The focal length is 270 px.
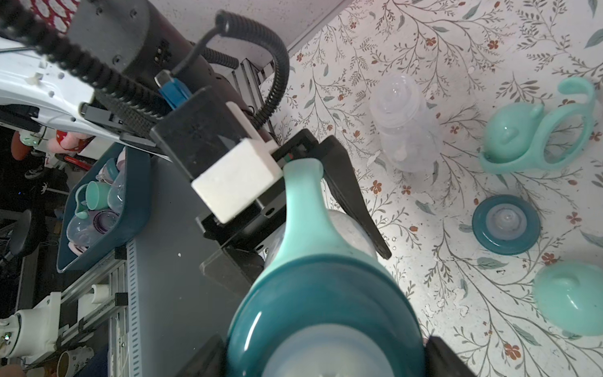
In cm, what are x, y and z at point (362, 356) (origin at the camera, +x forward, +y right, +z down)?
(7.0, 1.7, 4.2)

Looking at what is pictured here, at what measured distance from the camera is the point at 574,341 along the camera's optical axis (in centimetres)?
24.8

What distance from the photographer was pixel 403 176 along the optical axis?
395 millimetres

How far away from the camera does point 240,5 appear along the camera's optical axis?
597mm

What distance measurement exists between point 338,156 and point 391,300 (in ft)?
0.381

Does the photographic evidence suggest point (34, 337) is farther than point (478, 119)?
Yes

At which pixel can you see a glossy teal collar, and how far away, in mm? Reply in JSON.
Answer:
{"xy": [318, 293], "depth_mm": 77}

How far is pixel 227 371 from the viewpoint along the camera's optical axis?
0.281ft

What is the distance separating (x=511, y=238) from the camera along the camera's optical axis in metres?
0.282

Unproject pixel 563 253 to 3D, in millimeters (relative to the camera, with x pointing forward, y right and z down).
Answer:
(271, 289, 67)

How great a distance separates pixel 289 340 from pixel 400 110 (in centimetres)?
25.3

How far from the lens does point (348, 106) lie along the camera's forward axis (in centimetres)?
48.4

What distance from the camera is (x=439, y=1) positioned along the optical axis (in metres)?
0.440

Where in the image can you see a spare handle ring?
(520, 164)

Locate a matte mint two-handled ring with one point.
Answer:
[302,213]

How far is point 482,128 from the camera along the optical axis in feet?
1.154

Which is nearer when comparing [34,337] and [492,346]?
[492,346]

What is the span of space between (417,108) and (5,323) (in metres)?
1.076

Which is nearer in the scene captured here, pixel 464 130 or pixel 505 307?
pixel 505 307

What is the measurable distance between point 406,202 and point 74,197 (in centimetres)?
92.5

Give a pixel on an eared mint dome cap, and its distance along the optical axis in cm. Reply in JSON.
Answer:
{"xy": [516, 133], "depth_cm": 28.7}
